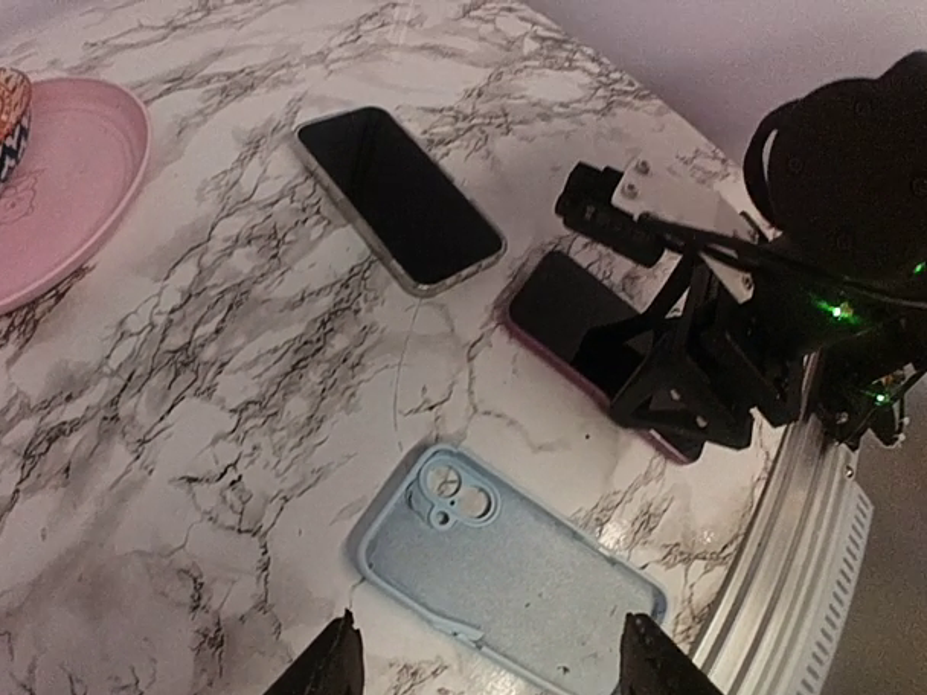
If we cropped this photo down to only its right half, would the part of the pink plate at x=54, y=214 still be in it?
No.
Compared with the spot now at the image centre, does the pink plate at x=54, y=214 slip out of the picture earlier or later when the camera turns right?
Earlier.
